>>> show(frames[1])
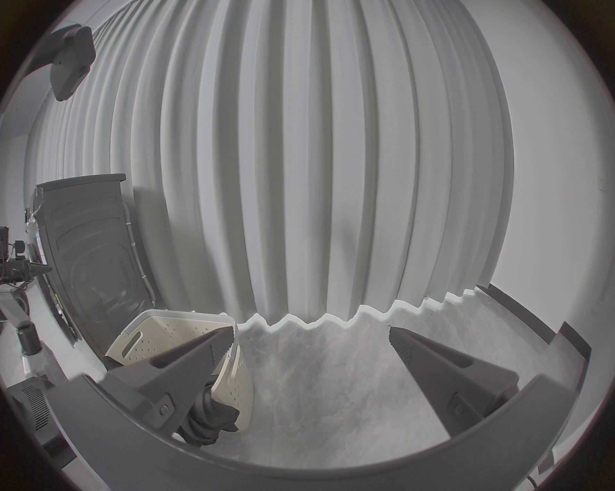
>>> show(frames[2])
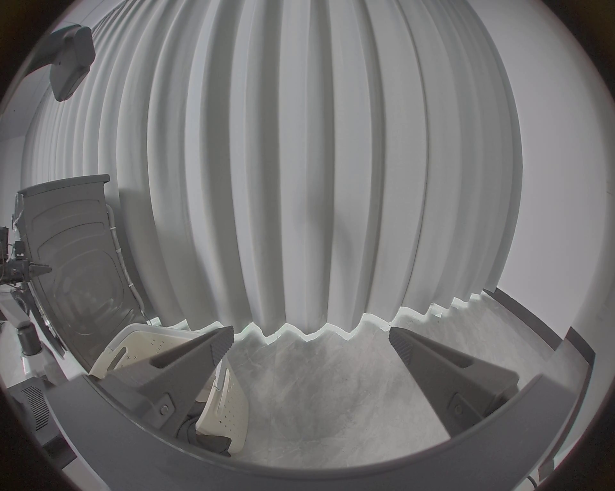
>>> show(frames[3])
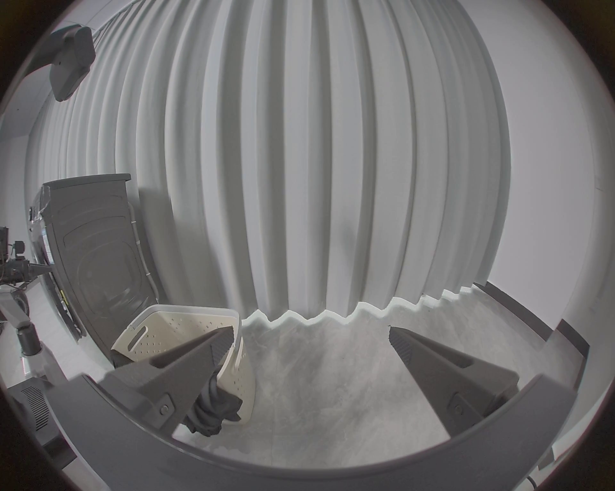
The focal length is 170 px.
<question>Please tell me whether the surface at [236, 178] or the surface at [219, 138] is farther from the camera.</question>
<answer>surface at [236, 178]</answer>
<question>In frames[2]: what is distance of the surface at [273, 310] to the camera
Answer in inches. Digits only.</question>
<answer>28</answer>
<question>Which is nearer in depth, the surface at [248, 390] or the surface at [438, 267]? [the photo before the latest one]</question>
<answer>surface at [248, 390]</answer>
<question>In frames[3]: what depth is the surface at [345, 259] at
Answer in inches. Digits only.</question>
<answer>31</answer>
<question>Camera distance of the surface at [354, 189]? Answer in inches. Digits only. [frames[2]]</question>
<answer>23</answer>
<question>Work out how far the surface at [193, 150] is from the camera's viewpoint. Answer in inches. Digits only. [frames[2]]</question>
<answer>19</answer>
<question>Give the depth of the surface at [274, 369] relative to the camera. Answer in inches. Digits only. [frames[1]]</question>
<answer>23</answer>
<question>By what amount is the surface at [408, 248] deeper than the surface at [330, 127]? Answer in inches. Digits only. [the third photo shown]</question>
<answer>9</answer>
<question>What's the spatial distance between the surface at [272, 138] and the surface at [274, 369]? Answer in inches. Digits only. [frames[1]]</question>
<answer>37</answer>
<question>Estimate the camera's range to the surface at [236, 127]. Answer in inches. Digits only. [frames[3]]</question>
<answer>23</answer>
